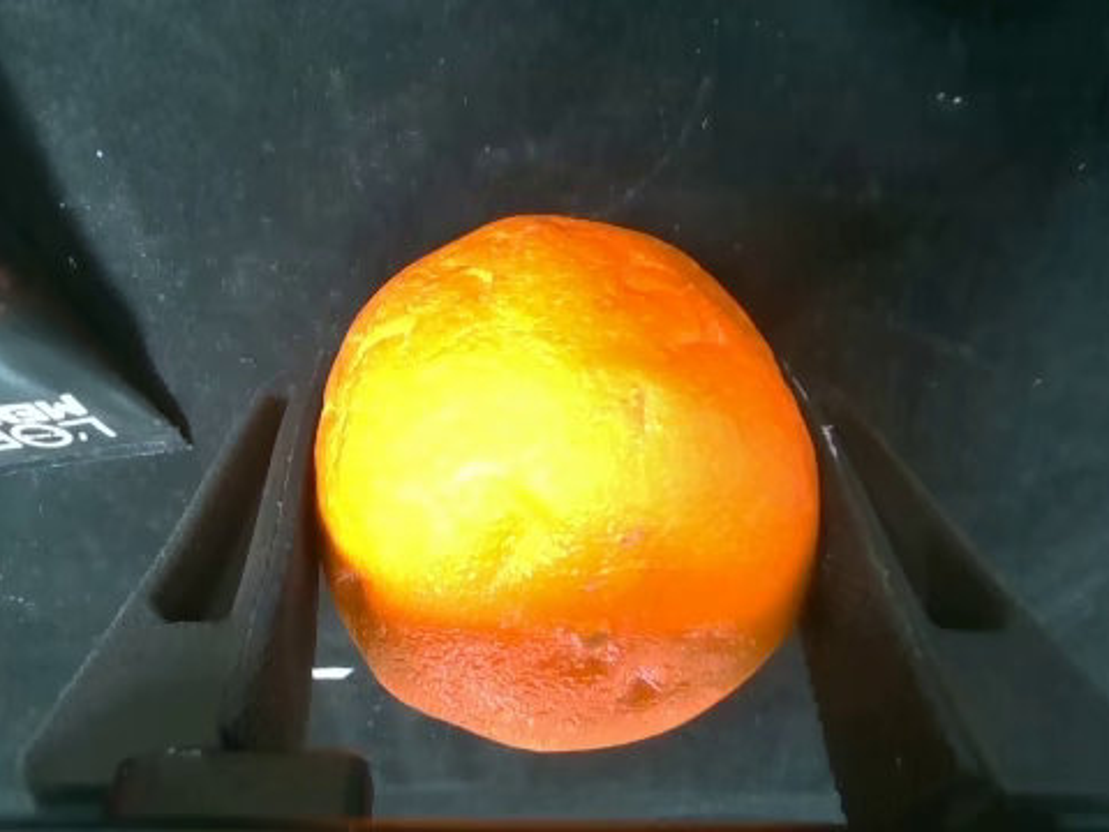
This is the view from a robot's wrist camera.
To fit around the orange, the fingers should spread 0.062 m.
